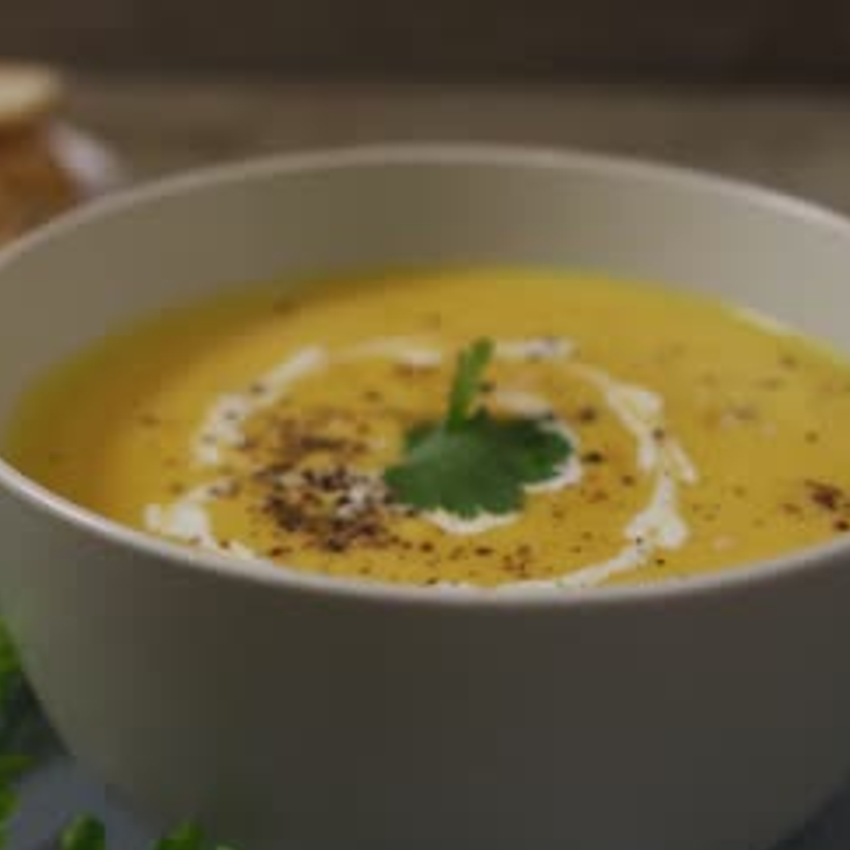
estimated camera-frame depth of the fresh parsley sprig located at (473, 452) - 47 cm
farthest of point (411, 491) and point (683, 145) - point (683, 145)
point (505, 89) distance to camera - 82 cm
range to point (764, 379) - 50 cm
